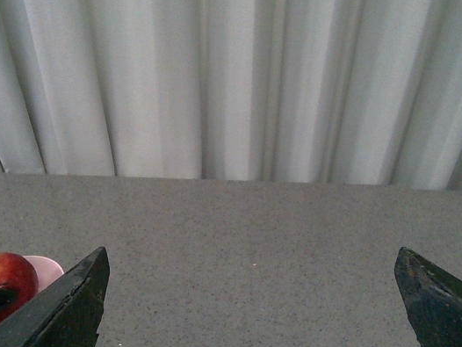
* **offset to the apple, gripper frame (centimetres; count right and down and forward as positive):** -23.5, 20.5, 19.7
